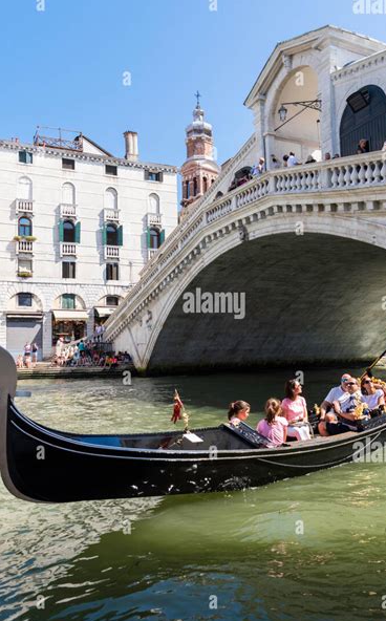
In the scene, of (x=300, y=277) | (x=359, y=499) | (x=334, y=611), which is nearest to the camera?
(x=334, y=611)

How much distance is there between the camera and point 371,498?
432 cm

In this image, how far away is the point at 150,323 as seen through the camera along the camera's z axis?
53.1 feet

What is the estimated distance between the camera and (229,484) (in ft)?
14.2

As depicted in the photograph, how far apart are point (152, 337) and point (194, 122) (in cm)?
2667

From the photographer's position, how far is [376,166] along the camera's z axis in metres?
7.89

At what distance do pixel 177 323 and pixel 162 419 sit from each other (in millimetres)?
7382

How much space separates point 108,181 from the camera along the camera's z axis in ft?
79.4

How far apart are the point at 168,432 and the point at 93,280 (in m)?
19.4

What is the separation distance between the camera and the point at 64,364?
18391mm

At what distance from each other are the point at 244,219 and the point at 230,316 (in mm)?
5281

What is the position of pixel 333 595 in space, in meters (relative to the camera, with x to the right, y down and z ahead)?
(0.70, 1.43, 2.66)

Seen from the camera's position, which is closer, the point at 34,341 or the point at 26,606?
the point at 26,606

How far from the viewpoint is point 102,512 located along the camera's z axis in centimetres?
415

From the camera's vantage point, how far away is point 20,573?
3.07 metres

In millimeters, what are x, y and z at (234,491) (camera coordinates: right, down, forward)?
(340, 1488, 4427)

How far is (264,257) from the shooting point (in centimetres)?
1315

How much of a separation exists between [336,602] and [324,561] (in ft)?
1.57

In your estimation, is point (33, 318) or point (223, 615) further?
point (33, 318)

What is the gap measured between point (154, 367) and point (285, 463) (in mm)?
12878

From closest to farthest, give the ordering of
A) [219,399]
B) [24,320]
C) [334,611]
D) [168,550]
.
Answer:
[334,611], [168,550], [219,399], [24,320]

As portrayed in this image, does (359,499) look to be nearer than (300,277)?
Yes

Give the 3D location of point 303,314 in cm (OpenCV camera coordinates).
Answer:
(362, 12, 1774)
